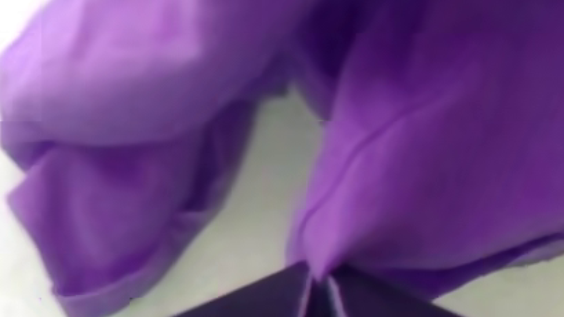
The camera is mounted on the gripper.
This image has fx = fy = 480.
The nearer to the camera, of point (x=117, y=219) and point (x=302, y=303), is point (x=302, y=303).
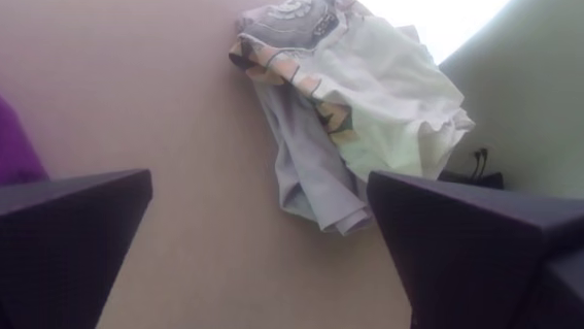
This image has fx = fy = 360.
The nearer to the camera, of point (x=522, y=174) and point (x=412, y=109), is point (x=412, y=109).
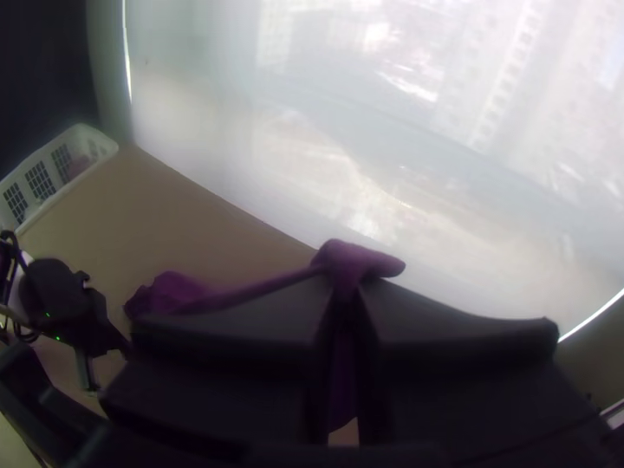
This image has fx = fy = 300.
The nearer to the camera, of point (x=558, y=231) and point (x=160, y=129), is point (x=558, y=231).
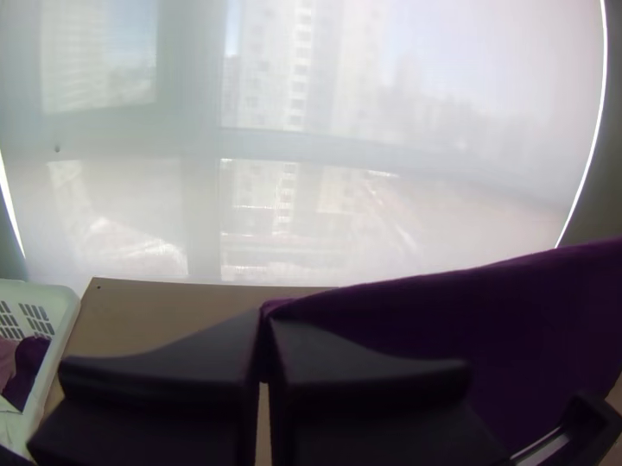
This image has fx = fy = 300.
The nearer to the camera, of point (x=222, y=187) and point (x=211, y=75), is point (x=211, y=75).
